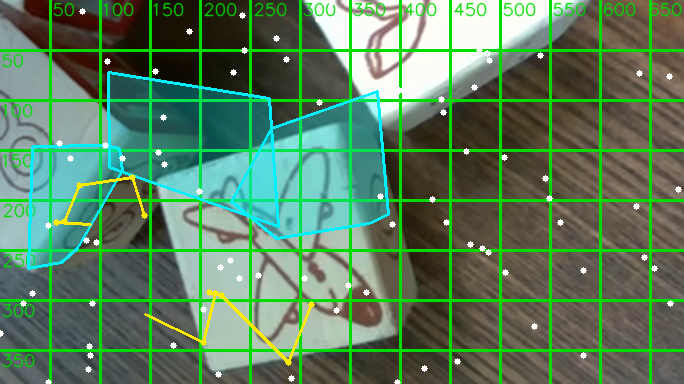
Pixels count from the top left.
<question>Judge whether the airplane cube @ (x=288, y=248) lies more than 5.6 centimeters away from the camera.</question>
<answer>yes</answer>
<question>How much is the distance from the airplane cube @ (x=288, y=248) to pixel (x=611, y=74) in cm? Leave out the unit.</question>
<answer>6.1</answer>
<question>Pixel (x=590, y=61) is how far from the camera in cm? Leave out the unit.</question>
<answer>10.1</answer>
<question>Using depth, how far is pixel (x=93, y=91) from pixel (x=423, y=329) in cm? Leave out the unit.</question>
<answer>7.0</answer>
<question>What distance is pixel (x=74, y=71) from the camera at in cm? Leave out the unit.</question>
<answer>9.1</answer>
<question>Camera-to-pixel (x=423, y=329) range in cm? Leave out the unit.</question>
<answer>11.1</answer>
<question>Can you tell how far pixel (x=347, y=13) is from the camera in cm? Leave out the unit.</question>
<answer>7.8</answer>
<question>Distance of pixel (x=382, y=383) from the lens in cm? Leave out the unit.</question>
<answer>11.3</answer>
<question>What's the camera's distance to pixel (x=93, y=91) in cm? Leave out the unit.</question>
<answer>9.0</answer>
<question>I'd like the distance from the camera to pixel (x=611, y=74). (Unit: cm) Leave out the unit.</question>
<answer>10.1</answer>
